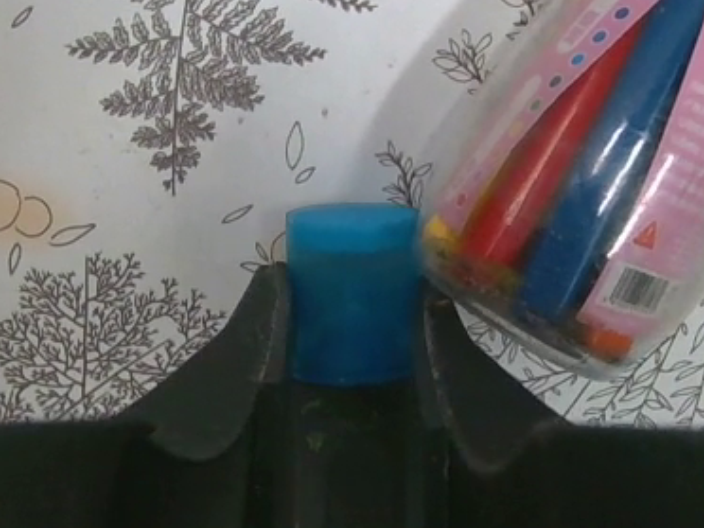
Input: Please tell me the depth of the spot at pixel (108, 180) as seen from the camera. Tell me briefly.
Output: Depth: 147 mm.
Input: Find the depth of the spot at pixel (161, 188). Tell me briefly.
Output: It's 147 mm away.
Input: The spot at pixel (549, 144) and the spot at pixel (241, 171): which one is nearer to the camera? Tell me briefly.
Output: The spot at pixel (549, 144), by the look of it.
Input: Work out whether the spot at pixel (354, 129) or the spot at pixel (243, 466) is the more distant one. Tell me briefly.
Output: The spot at pixel (354, 129) is the farther one.
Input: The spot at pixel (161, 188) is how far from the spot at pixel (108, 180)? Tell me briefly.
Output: Roughly 10 mm.
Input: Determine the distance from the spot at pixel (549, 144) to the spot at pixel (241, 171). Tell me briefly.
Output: roughly 63 mm
